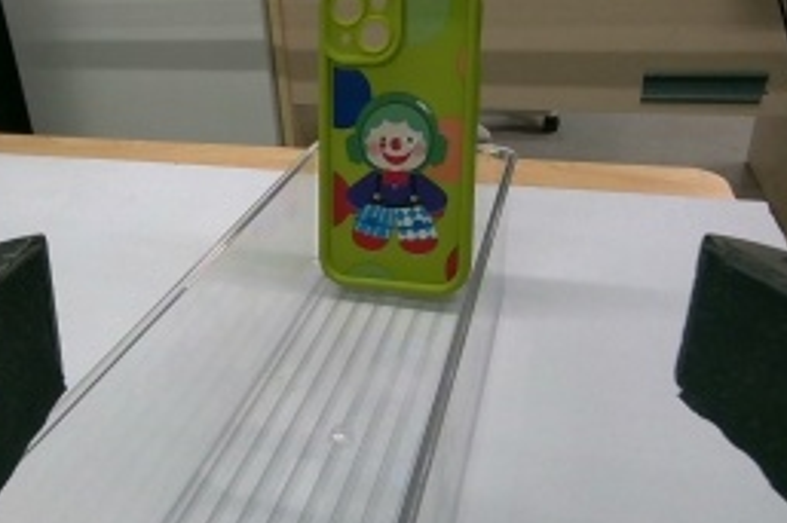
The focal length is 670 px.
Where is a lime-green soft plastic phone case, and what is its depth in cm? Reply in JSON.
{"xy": [402, 16], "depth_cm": 30.3}
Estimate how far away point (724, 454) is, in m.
0.229
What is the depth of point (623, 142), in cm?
209.1
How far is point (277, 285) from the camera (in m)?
0.305
